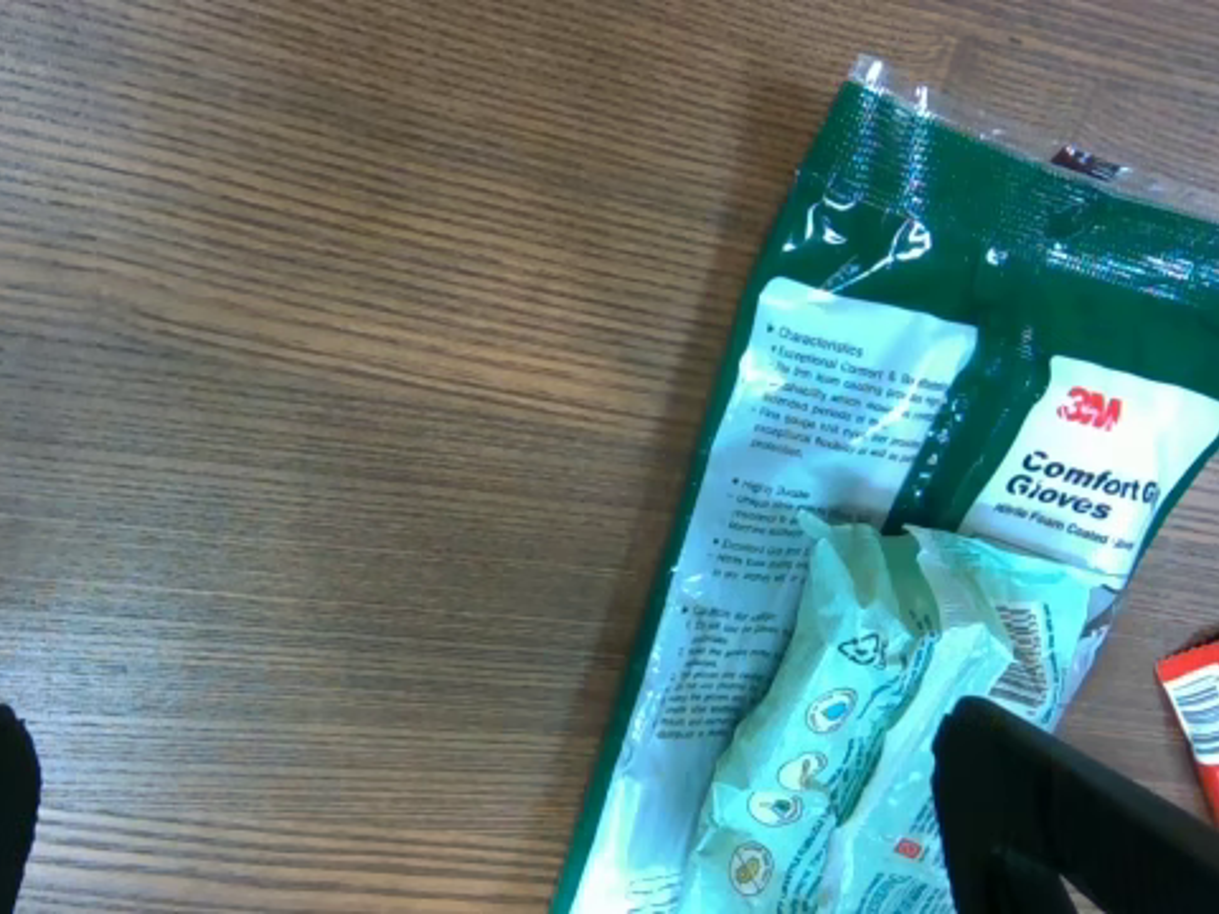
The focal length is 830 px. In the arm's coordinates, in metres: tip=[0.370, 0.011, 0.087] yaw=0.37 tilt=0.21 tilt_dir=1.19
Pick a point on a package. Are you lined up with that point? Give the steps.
Package: pixel (1006, 333)
Spot straight below the gripper: (439, 476)
Error right in the picture ~ 0.128 m
Error up in the picture ~ 0.033 m
Picture right, in the arm's axes = (cos(yaw), sin(yaw)) = (cos(0.37), sin(0.37)) = (0.932, 0.362)
Picture up, in the arm's axes = (-sin(yaw), cos(yaw)) = (-0.362, 0.932)
Move = error right * picture right + error up * picture up = 0.128 * (0.932, 0.362) + 0.033 * (-0.362, 0.932) = (0.107, 0.077) m
Goal = tip + move = (0.370, 0.011) + (0.107, 0.077) = (0.477, 0.088) m
Length of the move = sqrt(0.107**2 + 0.077**2) = 0.132 m
Lined up (within 0.02 m)? 0.132 >= 0.02, so no
